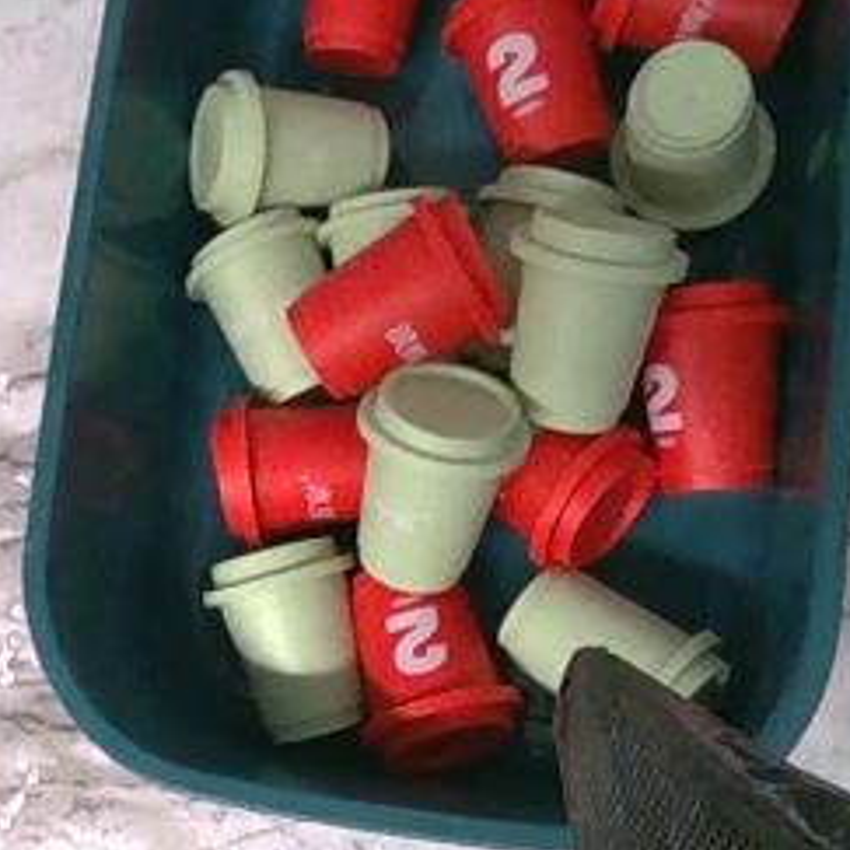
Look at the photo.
- For grasp planning: is the width of the coffee capsule more than 1.4 cm?
(A) Yes
(B) No
- (A)
- How should the storage basket seen at column 141, row 557 be displaced, using the camera's left/right, up/down and forward/back directions, so that it sits where the coffee capsule seen at column 438, row 470 is?
(A) 6.5 cm to the right, 1.9 cm up and 5.3 cm back
(B) 6.5 cm to the left, 1.9 cm up and 5.3 cm back
- (A)
